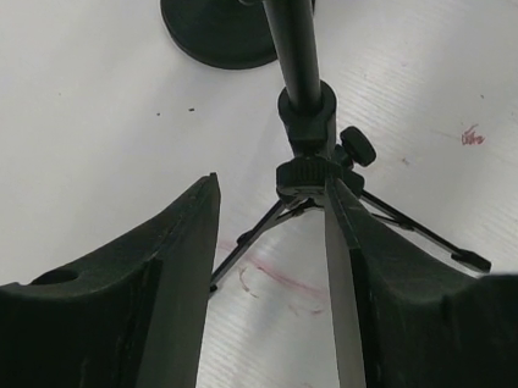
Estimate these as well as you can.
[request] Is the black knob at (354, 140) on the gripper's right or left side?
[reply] right
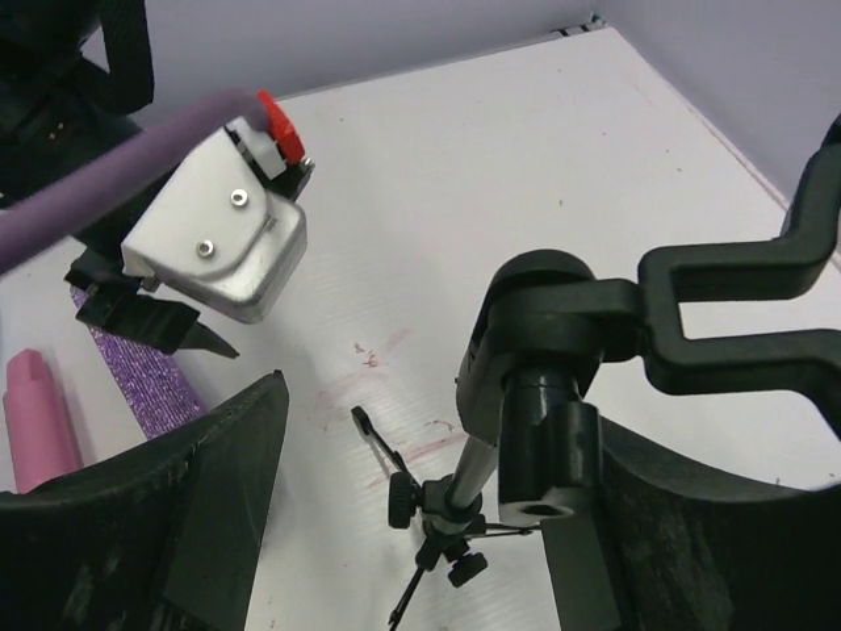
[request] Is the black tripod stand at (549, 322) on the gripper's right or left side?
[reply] right
